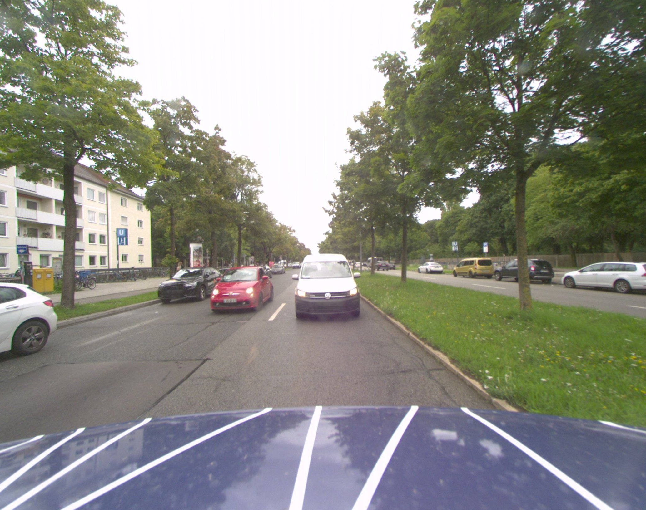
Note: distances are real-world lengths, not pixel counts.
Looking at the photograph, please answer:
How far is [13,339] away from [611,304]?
16.5 meters

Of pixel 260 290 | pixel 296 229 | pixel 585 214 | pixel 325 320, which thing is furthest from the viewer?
pixel 296 229

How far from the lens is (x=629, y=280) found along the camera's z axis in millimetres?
12845

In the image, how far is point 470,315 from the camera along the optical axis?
6.97 metres

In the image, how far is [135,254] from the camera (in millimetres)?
45826

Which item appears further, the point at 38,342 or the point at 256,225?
the point at 256,225

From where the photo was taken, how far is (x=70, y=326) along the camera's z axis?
26.9 ft

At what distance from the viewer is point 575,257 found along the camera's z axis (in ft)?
115

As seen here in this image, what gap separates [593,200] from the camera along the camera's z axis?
18.3 metres

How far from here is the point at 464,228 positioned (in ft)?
229

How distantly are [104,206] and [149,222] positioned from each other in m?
10.9

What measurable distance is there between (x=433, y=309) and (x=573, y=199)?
60.1 ft

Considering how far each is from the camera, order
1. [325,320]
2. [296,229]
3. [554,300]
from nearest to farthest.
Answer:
[325,320], [554,300], [296,229]

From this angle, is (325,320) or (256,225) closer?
(325,320)

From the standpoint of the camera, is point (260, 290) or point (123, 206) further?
point (123, 206)

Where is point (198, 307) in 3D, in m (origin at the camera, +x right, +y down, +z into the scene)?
(-5.20, 2.18, 11.69)

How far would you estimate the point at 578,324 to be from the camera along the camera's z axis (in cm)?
599

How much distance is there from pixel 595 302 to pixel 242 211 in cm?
2334

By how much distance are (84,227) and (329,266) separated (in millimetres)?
40762

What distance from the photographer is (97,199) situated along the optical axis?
3823 centimetres

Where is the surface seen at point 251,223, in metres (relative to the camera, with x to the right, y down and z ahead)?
(-6.88, -2.94, 27.25)

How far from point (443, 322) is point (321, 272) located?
16.7 feet

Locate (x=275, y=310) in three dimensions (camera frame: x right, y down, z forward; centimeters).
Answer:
(-168, 195, 981)
